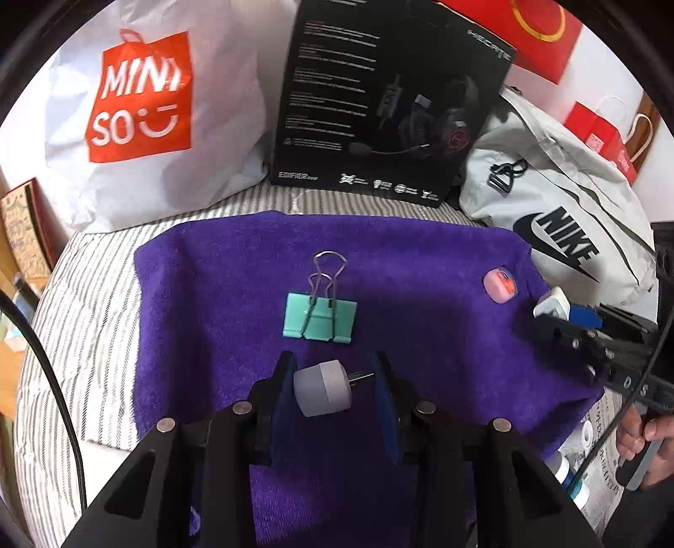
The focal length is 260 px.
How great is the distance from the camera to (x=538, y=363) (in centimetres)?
18.2

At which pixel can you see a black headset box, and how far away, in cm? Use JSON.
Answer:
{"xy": [388, 92], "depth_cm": 17.6}

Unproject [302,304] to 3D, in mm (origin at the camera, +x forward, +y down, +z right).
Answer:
(149, 7, -18)

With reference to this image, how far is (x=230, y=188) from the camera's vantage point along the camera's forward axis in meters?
0.215

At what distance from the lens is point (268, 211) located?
0.169m

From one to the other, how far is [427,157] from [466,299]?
0.508 ft

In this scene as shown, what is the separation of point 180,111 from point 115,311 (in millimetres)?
143

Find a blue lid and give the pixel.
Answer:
(585, 317)

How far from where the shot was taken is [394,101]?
0.183m

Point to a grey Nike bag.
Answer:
(560, 210)

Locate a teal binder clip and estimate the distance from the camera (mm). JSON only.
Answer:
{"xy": [319, 316], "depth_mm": 151}

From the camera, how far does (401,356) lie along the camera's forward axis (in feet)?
0.529

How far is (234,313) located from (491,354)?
0.195 metres

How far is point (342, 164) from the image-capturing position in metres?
0.238

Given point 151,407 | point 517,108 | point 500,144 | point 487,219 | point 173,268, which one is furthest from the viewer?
point 487,219

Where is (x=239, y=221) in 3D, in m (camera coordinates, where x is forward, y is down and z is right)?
(0.160, -0.048, -0.062)

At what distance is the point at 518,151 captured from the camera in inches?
8.37

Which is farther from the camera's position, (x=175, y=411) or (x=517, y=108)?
(x=517, y=108)

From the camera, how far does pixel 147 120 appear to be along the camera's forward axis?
9.9 cm

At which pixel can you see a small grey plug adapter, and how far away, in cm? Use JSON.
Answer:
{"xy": [322, 387], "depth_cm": 10.0}

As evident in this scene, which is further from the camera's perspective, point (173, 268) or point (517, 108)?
point (517, 108)

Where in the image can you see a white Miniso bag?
(143, 110)

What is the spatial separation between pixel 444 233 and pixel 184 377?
0.220 metres
